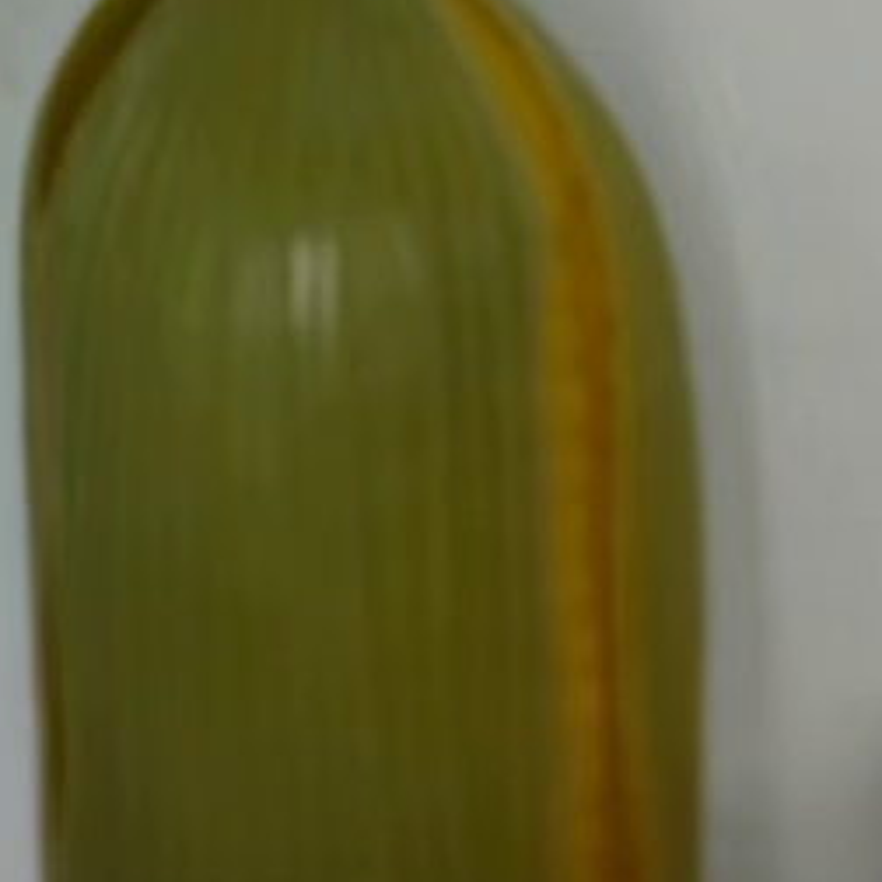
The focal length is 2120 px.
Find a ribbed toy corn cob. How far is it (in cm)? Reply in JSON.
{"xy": [355, 544], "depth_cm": 13.4}
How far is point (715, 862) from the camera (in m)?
0.175
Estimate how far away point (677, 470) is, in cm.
14.7
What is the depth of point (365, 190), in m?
0.135
